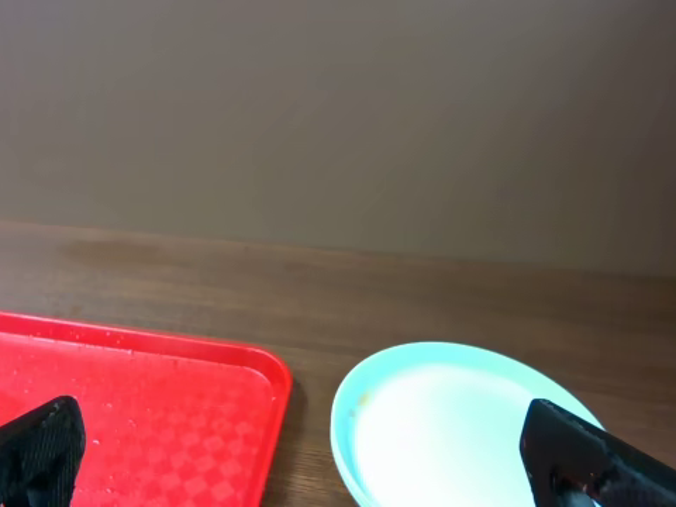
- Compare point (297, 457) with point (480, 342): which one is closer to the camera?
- Point (297, 457)
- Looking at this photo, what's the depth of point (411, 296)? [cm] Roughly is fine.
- Approximately 53 cm
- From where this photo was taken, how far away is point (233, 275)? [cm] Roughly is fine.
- Approximately 54 cm
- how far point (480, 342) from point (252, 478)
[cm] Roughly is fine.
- Approximately 26 cm
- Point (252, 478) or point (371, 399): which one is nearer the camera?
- Point (252, 478)
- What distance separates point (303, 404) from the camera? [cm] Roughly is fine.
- Approximately 36 cm
